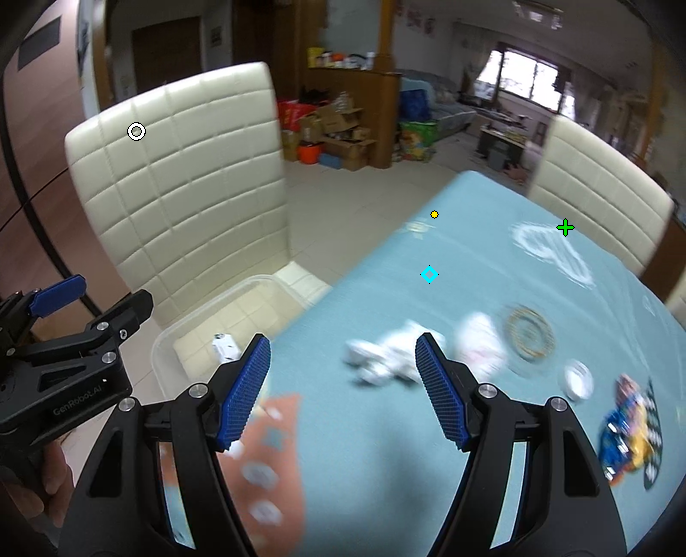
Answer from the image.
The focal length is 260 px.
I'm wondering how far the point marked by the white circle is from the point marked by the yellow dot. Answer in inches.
18.6

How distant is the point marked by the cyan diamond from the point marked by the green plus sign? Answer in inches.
14.2

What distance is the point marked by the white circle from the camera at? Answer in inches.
10.5

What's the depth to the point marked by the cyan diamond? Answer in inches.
10.4

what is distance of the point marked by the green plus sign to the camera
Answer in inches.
14.3

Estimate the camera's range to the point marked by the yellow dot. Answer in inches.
13.6

